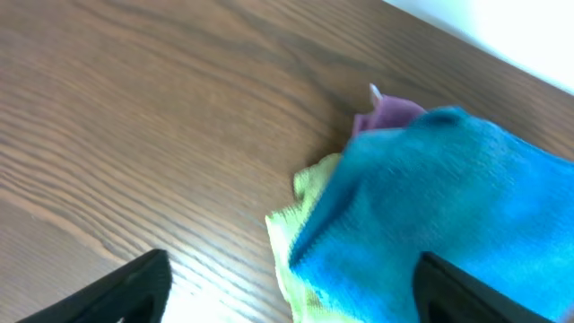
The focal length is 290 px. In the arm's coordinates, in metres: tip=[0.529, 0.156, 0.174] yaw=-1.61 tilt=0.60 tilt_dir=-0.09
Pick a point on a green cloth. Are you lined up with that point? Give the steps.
Green cloth: at (285, 221)
Where the gripper would land if it went straight down: (281, 232)
Gap right in the picture: about 0.003 m
Gap up in the picture: about 0.008 m
Picture right, in the arm's axes = (cos(yaw), sin(yaw)) = (cos(-1.61), sin(-1.61)) = (-0.039, -0.999)
Picture up, in the arm's axes = (-sin(yaw), cos(yaw)) = (0.999, -0.039)
Move = gap right * picture right + gap up * picture up = 0.003 * (-0.039, -0.999) + 0.008 * (0.999, -0.039) = (0.008, -0.003) m
New position = tip + move = (0.529, 0.156) + (0.008, -0.003) = (0.537, 0.153) m
Length of the move = sqrt(0.008^2 + (-0.003)^2) = 0.009 m
Lined up (within 0.02 m)? 0.009 < 0.02, so yes
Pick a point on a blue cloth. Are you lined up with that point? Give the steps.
Blue cloth: at (443, 187)
Where the gripper would land if it went straight down: (281, 232)
Gap right in the picture: about 0.087 m
Gap up in the picture: about 0.029 m
Picture right, in the arm's axes = (cos(yaw), sin(yaw)) = (cos(-1.61), sin(-1.61)) = (-0.039, -0.999)
Picture up, in the arm's axes = (-sin(yaw), cos(yaw)) = (0.999, -0.039)
Move = gap right * picture right + gap up * picture up = 0.087 * (-0.039, -0.999) + 0.029 * (0.999, -0.039) = (0.026, -0.088) m
New position = tip + move = (0.529, 0.156) + (0.026, -0.088) = (0.555, 0.068) m
Length of the move = sqrt(0.026^2 + (-0.088)^2) = 0.092 m
Lined up (within 0.02 m)? 0.092 >= 0.02, so no
